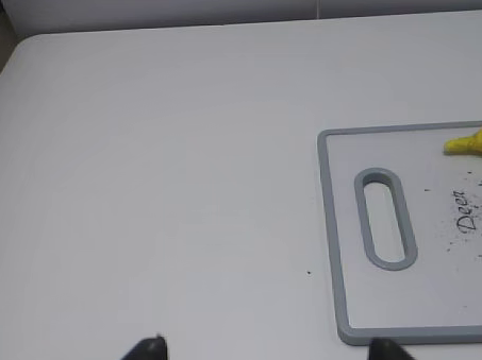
If the robot picked up the grey handle @ (383, 175), it would carry it to the cutting board @ (463, 254) by moving it to the right in the frame.
the on-screen vertical direction for getting the grey handle @ (383, 175) to the cutting board @ (463, 254) is down
